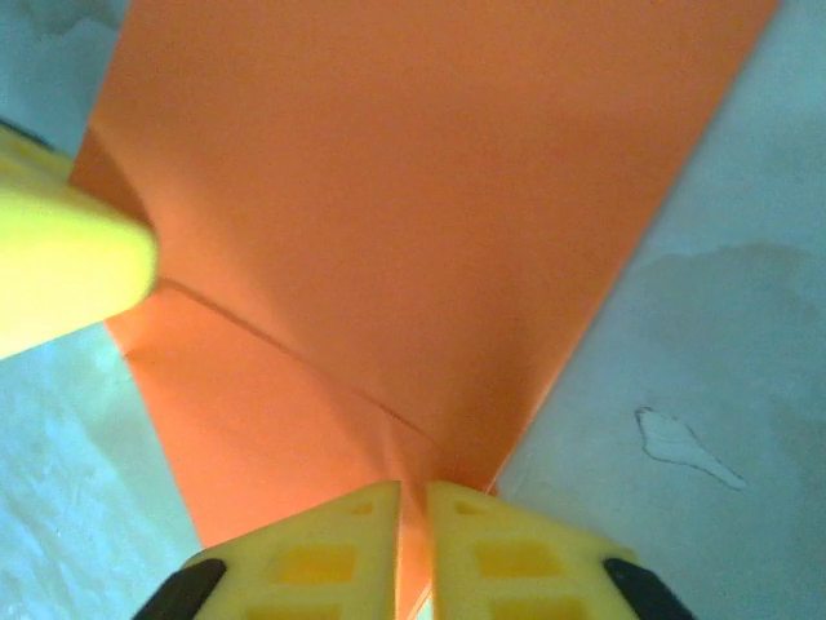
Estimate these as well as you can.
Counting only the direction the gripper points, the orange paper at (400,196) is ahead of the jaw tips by 0.019 meters.
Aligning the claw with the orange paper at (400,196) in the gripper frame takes 0.003 meters left and 0.053 meters up.
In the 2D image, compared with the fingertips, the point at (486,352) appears higher.
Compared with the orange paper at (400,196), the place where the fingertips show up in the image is lower.
